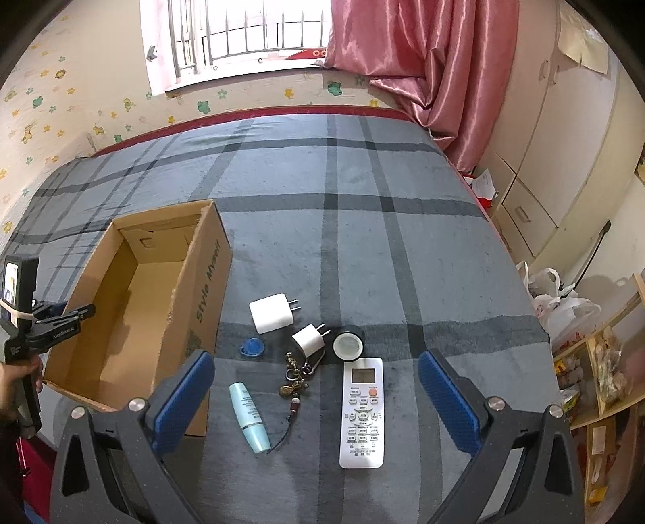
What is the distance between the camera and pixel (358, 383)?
Close to 0.269 meters.
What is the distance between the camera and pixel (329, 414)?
Close to 0.257 meters.
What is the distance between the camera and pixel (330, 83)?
Close to 0.941 meters.
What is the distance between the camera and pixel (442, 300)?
Close to 0.342 meters.
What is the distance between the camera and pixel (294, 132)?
Close to 0.695 meters.
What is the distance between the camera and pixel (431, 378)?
Close to 0.096 meters.
